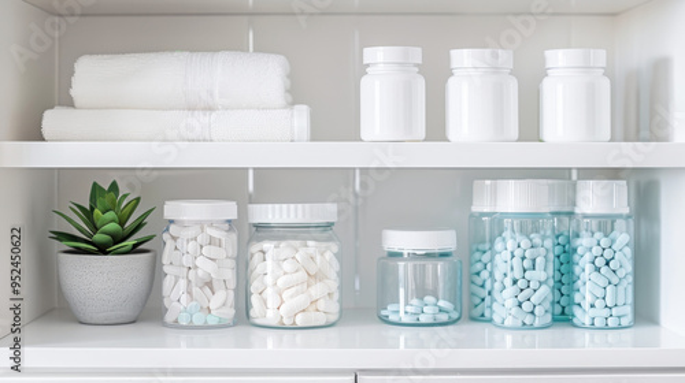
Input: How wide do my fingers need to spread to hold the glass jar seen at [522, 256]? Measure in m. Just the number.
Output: 0.07
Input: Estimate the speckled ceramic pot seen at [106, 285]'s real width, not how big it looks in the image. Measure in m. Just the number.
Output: 0.10
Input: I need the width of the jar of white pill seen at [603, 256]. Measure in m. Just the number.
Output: 0.07
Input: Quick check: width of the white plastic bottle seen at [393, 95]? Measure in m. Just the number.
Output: 0.07
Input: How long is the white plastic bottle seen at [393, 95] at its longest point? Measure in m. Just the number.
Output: 0.10
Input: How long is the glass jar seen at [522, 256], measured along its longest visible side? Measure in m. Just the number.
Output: 0.16
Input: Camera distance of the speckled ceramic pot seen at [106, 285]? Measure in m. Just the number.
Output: 1.52
